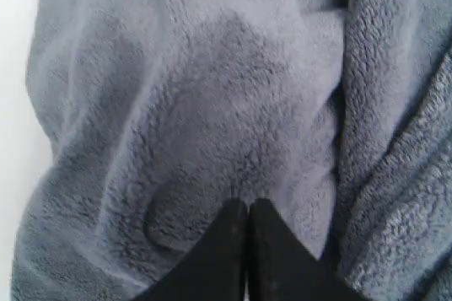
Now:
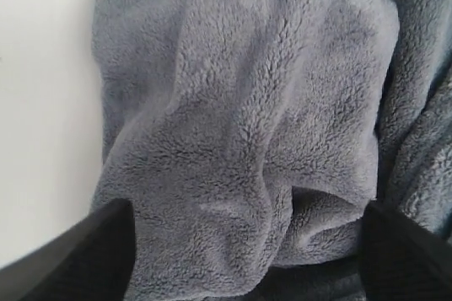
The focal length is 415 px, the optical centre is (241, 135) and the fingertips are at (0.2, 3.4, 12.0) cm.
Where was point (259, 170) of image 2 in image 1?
[135, 242]
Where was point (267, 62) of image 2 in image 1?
[138, 113]
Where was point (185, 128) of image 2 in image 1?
[65, 187]
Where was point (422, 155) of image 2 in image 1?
[375, 214]
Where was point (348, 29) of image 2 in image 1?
[249, 65]
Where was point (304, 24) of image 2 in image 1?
[183, 64]
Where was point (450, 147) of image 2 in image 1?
[409, 208]
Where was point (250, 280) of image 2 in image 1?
out of view
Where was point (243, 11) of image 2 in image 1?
[127, 47]
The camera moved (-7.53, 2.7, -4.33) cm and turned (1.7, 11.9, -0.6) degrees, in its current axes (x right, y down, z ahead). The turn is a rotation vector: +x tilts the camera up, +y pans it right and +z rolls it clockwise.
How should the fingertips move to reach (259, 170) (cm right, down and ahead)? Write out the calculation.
In image 1: (135, 242)
Lens distortion: small
Corrected for the turn = (135, 242) rotated by (-1.7, -11.9, 0.6) degrees = (34, 263)
Disparity in x = 34 − 259 = -225 px
Pixels from centre = 34 − 241 = -207 px
Depth = (focal length × move right − pixels from centre × move ahead) / disparity = (415 × (-7.53) − (-207) × (-4.33)) / (-225) = (-3124.95 − 896.31) / (-225) = -4021.26 / (-225) = 17.9 cm
Right of the camera = (x − centre x) × depth / focal length = (259 − 241) × 17.9 / 415 = 0.8 cm
Down from the camera = (y − centre y) × depth / focal length = (170 − 135) × 17.9 / 415 = 1.5 cm
From the fingertips = (right, down, depth) − fingertips = (0.8, 1.5, 17.9) − (0.2, 3.4, 12.0) = (0.6, -1.9, 5.9) cm
If I closed now, would that point be between the fingertips? no
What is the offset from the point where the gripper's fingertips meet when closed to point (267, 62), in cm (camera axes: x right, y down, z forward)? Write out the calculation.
In image 1: (138, 113)
Lens distortion: small
Corrected for the turn = (138, 113) rotated by (-1.7, -11.9, 0.6) degrees = (40, 123)
Disparity in x = 40 − 267 = -227 px
Pixels from centre = 40 − 241 = -201 px
Depth = (focal length × move right − pixels from centre × move ahead) / disparity = (415 × (-7.53) − (-201) × (-4.33)) / (-227) = (-3124.95 − 870.33) / (-227) = -3995.28 / (-227) = 17.6 cm
Right of the camera = (x − centre x) × depth / focal length = (267 − 241) × 17.6 / 415 = 1.1 cm
Down from the camera = (y − centre y) × depth / focal length = (62 − 135) × 17.6 / 415 = -3.1 cm
From the fingertips = (right, down, depth) − fingertips = (1.1, -3.1, 17.6) − (0.2, 3.4, 12.0) = (0.9, -6.5, 5.6) cm
If I closed now, would that point be between the fingertips? no
